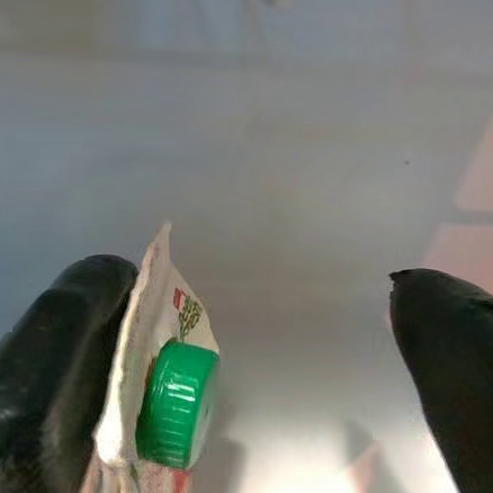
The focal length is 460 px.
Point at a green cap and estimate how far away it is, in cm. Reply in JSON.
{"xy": [179, 396], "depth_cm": 8.4}
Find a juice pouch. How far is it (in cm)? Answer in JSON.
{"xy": [150, 433], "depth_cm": 8.2}
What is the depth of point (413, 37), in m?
0.18
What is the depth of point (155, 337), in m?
0.09
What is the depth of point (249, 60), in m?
0.18
